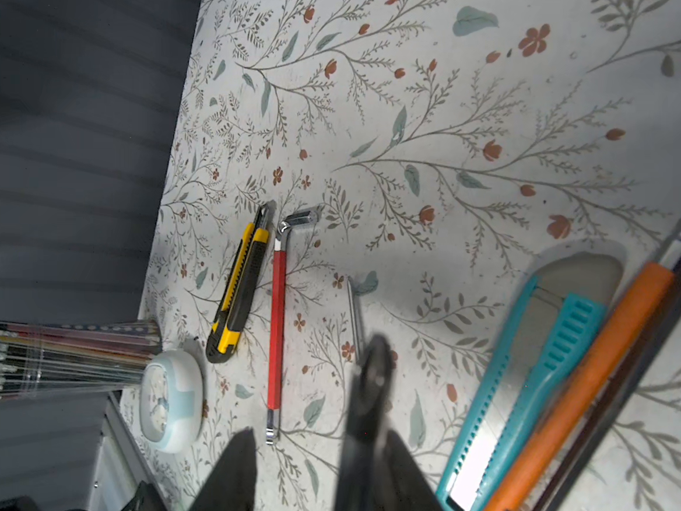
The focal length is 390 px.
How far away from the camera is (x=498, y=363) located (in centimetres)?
20.9

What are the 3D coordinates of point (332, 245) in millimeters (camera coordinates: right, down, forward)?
(-9, -9, 318)

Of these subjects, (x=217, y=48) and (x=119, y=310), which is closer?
(x=217, y=48)

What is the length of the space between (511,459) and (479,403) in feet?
0.086

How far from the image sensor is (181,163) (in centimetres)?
54.4

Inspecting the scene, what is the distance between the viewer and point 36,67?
0.479 meters

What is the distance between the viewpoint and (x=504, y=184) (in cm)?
22.8

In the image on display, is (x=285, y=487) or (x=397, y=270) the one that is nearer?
(x=397, y=270)

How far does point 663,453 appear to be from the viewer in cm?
17.5

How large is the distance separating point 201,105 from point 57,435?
52.1 centimetres

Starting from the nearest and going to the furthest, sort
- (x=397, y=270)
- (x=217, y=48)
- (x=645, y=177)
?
(x=645, y=177) → (x=397, y=270) → (x=217, y=48)

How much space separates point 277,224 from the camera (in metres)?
0.372

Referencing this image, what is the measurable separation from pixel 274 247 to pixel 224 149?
0.162m

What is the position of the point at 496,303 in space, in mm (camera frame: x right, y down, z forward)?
(86, 24, 226)

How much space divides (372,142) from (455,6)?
10.0cm

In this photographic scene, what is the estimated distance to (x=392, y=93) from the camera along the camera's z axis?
0.948 ft

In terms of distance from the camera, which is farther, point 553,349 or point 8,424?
point 8,424

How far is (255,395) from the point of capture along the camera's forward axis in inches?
14.54

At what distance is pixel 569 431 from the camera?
0.618 ft

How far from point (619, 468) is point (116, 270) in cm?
63.0

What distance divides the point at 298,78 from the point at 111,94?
347 mm

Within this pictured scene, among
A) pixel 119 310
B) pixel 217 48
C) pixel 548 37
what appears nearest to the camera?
pixel 548 37

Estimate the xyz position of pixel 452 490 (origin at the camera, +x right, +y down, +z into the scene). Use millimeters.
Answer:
(60, 119, 225)
